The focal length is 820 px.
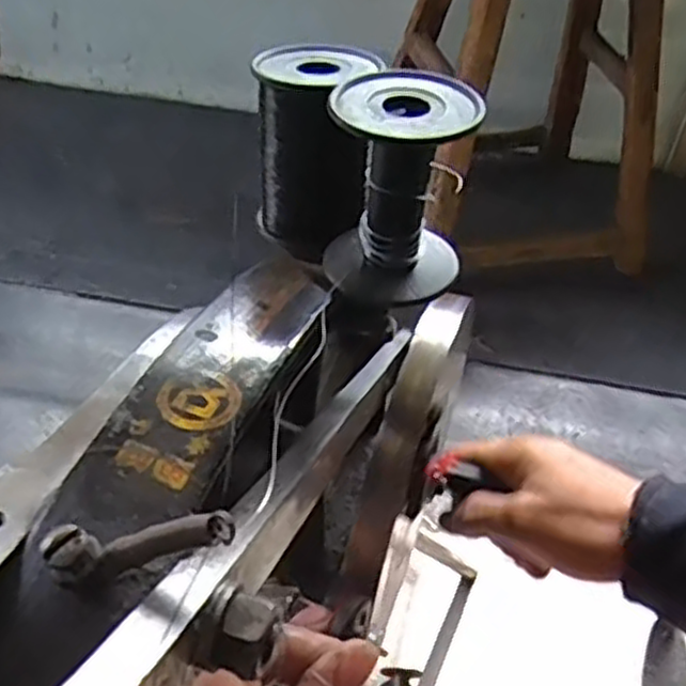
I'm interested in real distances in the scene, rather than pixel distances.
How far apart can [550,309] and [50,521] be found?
102.7 centimetres

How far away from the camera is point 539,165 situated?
4.499ft

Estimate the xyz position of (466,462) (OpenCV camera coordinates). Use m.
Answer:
(0.068, 0.066, 0.455)

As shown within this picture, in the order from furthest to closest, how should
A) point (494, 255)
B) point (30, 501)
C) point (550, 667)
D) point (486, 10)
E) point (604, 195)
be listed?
1. point (604, 195)
2. point (494, 255)
3. point (486, 10)
4. point (550, 667)
5. point (30, 501)

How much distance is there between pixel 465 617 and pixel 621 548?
438mm

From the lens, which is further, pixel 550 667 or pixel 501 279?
pixel 501 279

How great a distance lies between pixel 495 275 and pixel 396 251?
0.926m

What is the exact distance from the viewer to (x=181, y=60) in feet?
4.563

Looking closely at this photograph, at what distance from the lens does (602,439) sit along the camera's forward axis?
1006mm

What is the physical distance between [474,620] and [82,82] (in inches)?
43.84

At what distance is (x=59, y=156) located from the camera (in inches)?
49.35

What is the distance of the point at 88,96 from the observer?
55.03 inches

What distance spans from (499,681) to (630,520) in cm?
43.5

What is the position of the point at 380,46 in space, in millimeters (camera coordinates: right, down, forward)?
(61, -480, 1331)

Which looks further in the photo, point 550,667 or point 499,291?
point 499,291

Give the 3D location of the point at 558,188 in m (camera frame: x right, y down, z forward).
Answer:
(0.360, -0.258, 1.376)

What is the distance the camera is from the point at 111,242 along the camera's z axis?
1.171m

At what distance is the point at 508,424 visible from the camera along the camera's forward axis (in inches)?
39.60

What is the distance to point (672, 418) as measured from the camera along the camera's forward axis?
40.19 inches

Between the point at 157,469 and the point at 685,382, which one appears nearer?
the point at 157,469

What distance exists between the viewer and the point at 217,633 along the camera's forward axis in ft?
0.498

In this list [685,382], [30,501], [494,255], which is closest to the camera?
[30,501]

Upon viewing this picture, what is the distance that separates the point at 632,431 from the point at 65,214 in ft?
2.703
